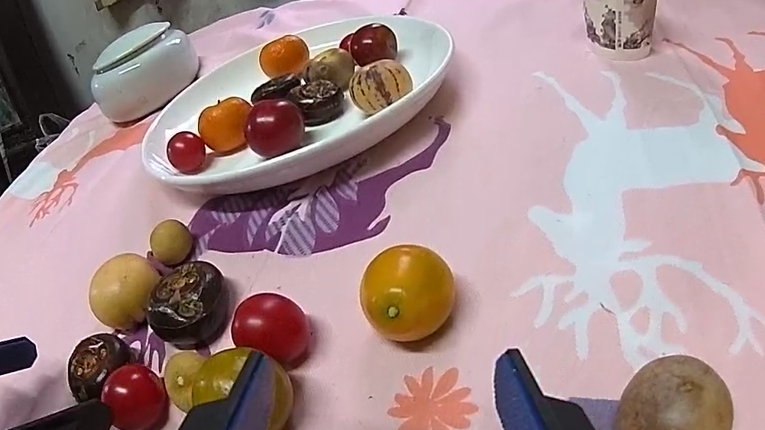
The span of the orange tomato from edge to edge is 0.04 meters.
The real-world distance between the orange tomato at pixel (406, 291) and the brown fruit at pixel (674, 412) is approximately 0.10 meters.
